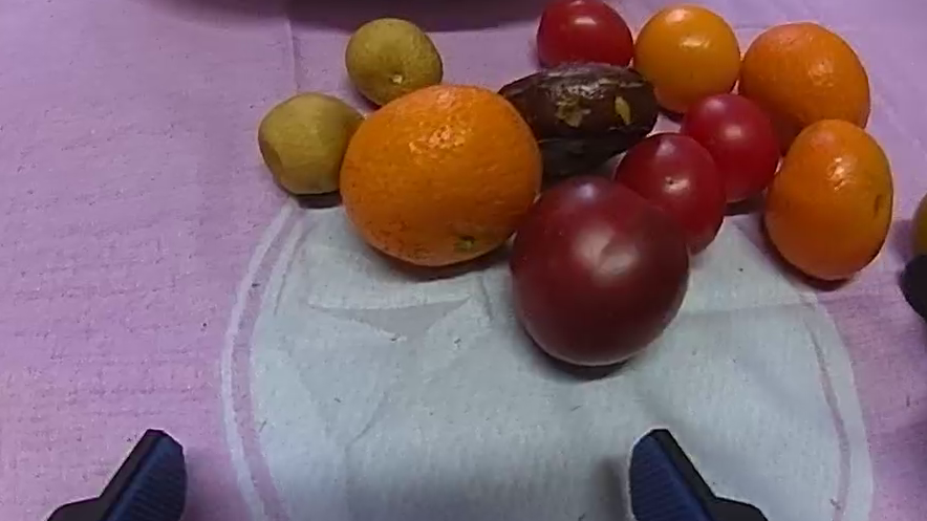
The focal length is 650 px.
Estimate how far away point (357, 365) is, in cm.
14.0
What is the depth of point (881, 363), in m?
0.143
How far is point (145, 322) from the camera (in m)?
0.143
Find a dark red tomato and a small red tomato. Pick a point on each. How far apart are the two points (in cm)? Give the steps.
Dark red tomato: at (599, 264), depth: about 12.1 cm
Small red tomato: at (732, 127), depth: about 15.5 cm
Offset across the image: about 6.3 cm
Depth offset = 15.5 - 12.1 = 3.4 cm
Total distance = sqrt(offset across the image^2 + depth offset^2) = sqrt(6.3^2 + 3.4^2) = 7.2 cm
